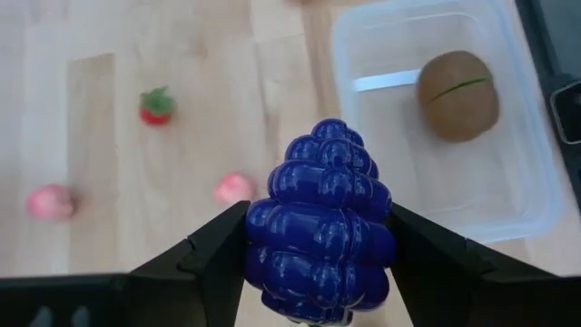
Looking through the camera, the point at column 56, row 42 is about 29.6 centimetres away.
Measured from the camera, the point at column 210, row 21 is 28.4 centimetres away.
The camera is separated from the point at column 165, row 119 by 26.2 centimetres.
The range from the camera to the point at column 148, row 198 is 25.8 centimetres.
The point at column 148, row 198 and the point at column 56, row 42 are 19.6 centimetres apart.
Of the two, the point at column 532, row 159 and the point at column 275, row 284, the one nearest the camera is the point at column 275, row 284.
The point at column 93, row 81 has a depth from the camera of 28.5 centimetres.
